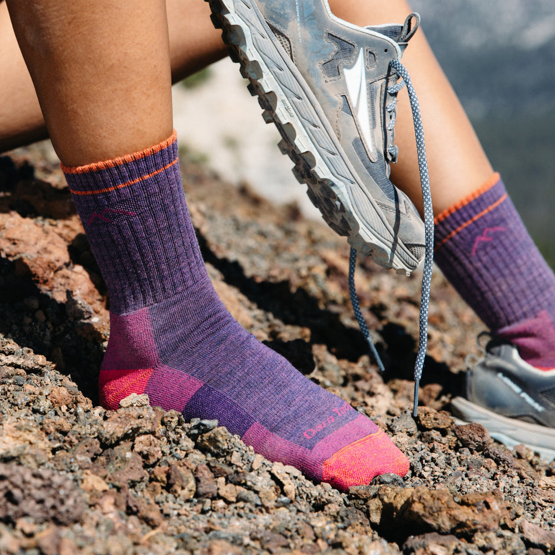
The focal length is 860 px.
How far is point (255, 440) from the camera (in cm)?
58.0
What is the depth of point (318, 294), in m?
0.906
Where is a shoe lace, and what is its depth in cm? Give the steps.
Position in the image: (429, 229)
Opposite edges: (407, 71), (415, 415)
Apparent size = sqrt((415 - 407)**2 + (415 - 71)**2) = 344 px
Real size ~ 26.6 cm
Depth = focal length * real size / apparent size = 860 * 26.6 / 344 = 66.5 cm
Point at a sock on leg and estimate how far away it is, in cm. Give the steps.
Position in the image: (204, 333)
Opposite edges: (65, 169), (343, 488)
Apparent size = sqrt((343 - 65)**2 + (488 - 169)**2) = 423 px
Real size ~ 29.1 cm
Depth = focal length * real size / apparent size = 860 * 29.1 / 423 = 59.2 cm
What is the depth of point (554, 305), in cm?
72.4
